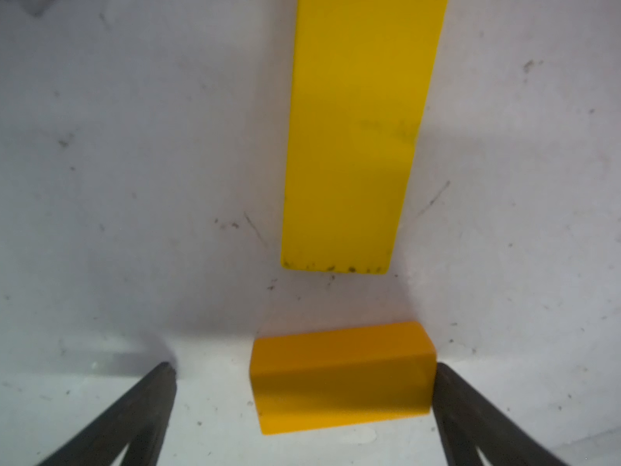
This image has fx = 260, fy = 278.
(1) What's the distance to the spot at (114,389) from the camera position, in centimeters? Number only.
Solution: 10.0
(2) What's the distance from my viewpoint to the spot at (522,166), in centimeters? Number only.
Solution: 7.9
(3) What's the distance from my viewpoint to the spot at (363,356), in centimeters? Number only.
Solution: 8.5
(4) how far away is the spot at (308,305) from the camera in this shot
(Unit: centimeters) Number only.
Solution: 9.2
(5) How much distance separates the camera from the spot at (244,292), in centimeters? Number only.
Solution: 8.8
